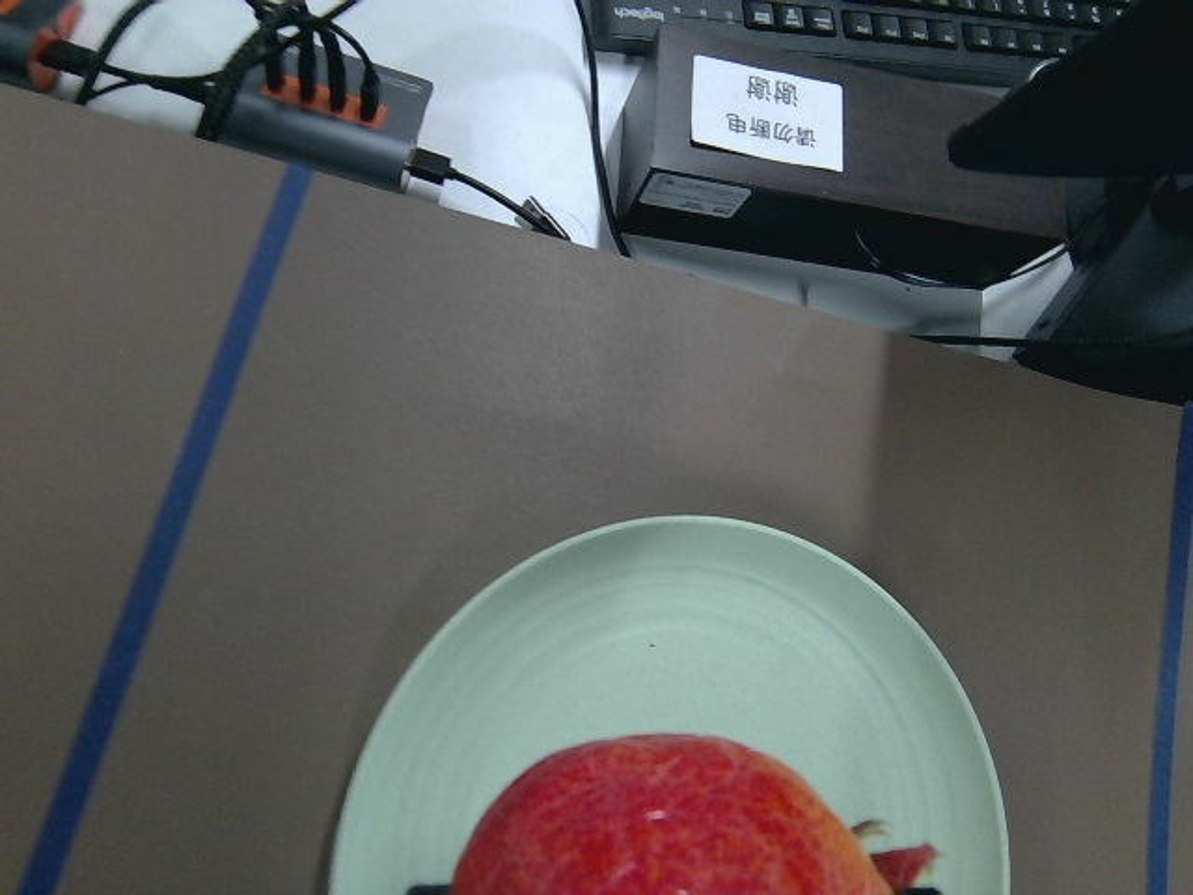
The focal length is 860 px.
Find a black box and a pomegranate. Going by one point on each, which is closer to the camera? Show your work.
Black box: pixel (802, 131), depth ≈ 43.2 cm
Pomegranate: pixel (671, 821), depth ≈ 15.3 cm
Depths: 15.3 < 43.2
Closer: pomegranate
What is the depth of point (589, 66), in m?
0.481
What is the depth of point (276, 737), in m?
0.286
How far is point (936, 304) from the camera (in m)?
0.501
